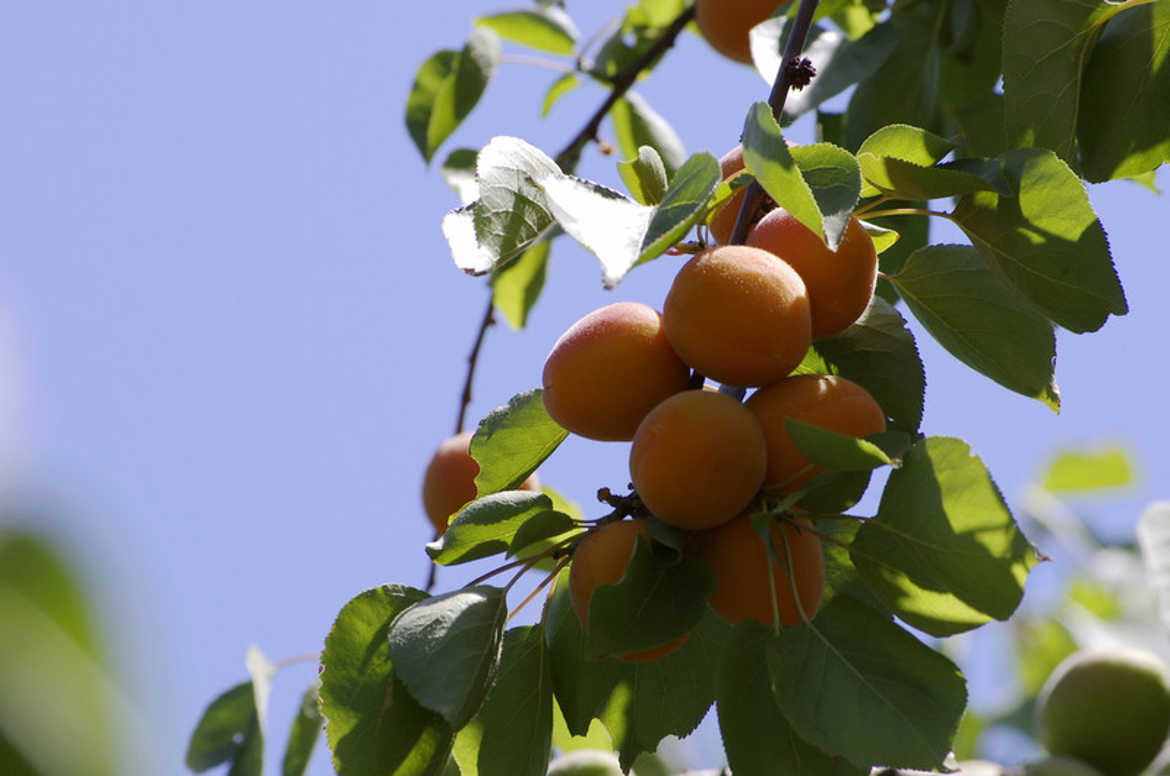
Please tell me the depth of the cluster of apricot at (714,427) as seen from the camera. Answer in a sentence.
The cluster of apricot at (714,427) lies at roughly 19.7 inches from the camera.

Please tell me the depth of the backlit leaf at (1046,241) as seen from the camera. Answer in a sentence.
The backlit leaf at (1046,241) lies at roughly 21.3 inches from the camera.

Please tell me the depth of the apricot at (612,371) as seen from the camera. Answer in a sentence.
The apricot at (612,371) lies at roughly 21.0 inches from the camera.

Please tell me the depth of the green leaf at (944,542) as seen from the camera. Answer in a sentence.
The green leaf at (944,542) lies at roughly 19.6 inches from the camera.

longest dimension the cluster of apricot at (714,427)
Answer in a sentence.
Judging from the image, the cluster of apricot at (714,427) is about 6.1 inches long.

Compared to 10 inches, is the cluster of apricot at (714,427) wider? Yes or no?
No.

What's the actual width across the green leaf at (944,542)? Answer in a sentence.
The span of the green leaf at (944,542) from edge to edge is 2.3 inches.

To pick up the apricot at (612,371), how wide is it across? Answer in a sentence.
Side to side, the width of the apricot at (612,371) is about 1.8 inches.

